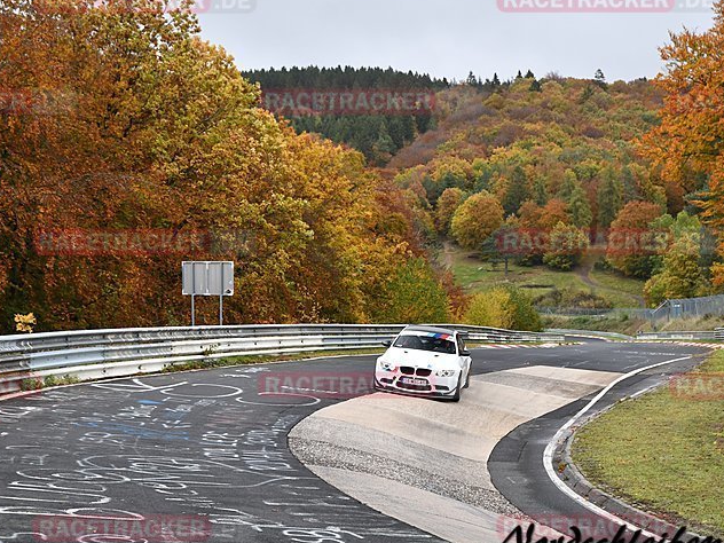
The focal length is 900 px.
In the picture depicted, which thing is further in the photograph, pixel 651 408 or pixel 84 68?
pixel 84 68

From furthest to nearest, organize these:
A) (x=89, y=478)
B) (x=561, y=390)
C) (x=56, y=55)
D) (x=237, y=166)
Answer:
(x=237, y=166)
(x=56, y=55)
(x=561, y=390)
(x=89, y=478)

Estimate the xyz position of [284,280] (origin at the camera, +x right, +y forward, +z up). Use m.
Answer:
(-3.83, 44.92, -0.43)

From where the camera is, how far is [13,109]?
27049mm

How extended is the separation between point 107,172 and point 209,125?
7.48m

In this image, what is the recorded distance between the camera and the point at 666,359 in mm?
34065

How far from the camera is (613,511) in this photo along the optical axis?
33.8 ft

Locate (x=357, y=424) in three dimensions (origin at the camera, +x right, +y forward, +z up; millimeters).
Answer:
(-68, 15397, -2602)

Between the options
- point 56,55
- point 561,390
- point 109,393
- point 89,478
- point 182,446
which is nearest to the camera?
point 89,478

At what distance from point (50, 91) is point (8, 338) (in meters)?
14.5

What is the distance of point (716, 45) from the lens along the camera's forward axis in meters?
44.9

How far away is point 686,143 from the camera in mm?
47016

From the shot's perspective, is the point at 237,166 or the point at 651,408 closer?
the point at 651,408

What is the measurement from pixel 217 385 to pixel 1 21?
53.5 ft

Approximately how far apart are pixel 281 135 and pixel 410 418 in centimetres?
3194

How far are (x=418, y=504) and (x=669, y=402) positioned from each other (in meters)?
11.6

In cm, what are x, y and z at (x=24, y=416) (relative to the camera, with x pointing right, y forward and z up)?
(-498, 1341, -214)

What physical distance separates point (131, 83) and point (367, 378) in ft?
62.9

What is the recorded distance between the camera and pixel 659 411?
18.5m

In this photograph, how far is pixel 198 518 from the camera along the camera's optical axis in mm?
8060

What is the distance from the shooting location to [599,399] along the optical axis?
72.6 feet

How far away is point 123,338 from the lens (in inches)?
806

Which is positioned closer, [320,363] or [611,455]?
[611,455]
